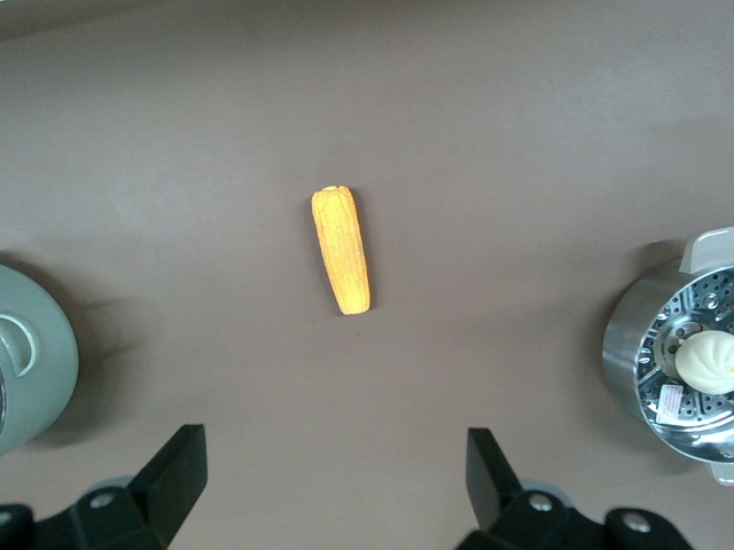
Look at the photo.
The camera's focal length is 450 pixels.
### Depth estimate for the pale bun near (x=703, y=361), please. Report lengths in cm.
53.6

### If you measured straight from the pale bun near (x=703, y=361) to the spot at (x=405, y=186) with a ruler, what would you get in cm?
42.2

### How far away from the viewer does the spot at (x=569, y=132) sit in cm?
53.3

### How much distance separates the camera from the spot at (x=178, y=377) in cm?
59.4

